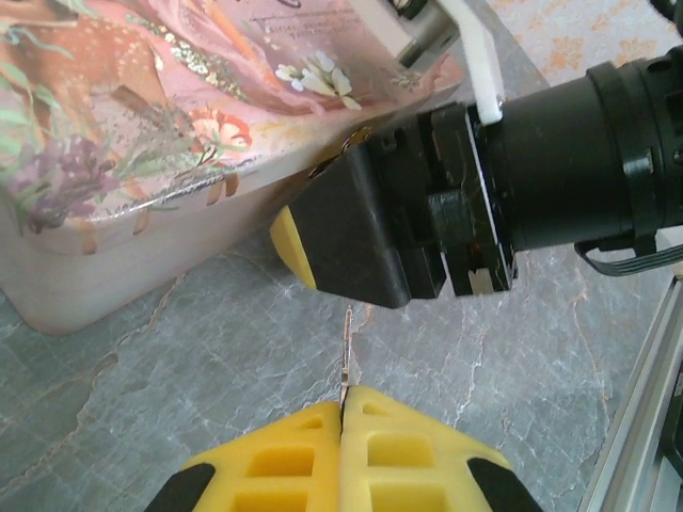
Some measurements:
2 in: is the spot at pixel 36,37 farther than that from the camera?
Yes
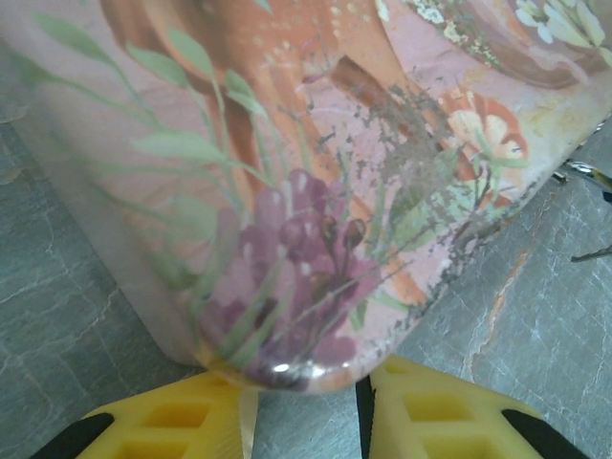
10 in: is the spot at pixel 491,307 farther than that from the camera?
No
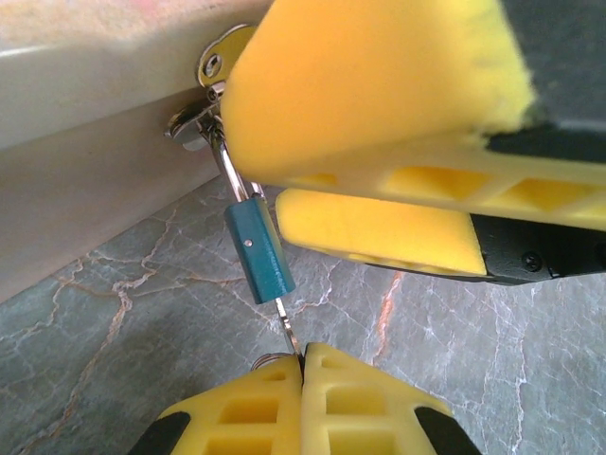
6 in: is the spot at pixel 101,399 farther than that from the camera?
No
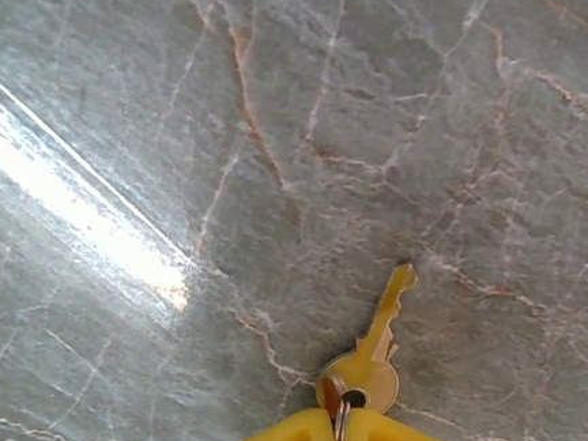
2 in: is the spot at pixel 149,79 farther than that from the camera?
Yes
